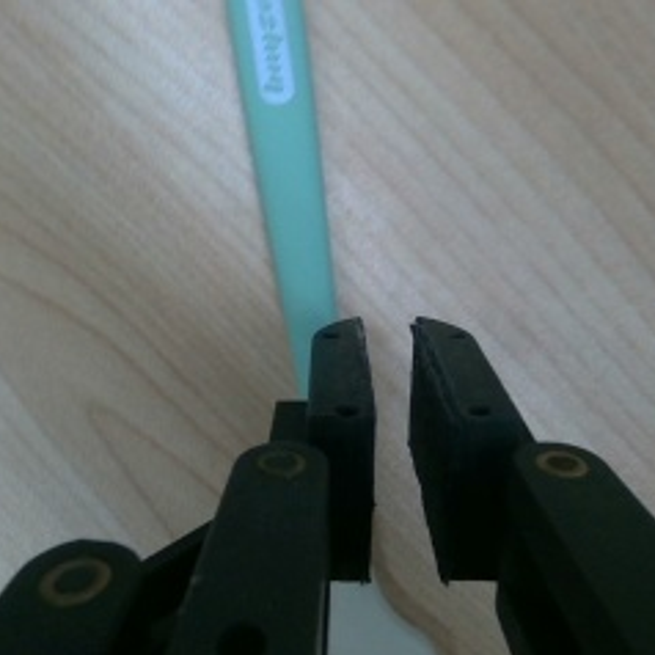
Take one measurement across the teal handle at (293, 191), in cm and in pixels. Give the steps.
Actual size ≈ 1.4 cm
Edges: (259, 197), (324, 187)
Size in the image = √((324 − 259)² + (197 − 187)²) = 66 px
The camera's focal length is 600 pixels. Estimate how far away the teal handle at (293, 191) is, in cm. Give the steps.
Depth = focal length × actual size ÷ size in the image = 600 × 1.4 ÷ 66 = 12.7 cm
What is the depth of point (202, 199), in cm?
12.5
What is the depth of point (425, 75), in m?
0.128
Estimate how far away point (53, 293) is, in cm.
12.4
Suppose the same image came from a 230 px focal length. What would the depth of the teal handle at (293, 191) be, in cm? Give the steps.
Depth = focal length × actual size ÷ size in the image = 230 × 1.4 ÷ 66 = 4.9 cm
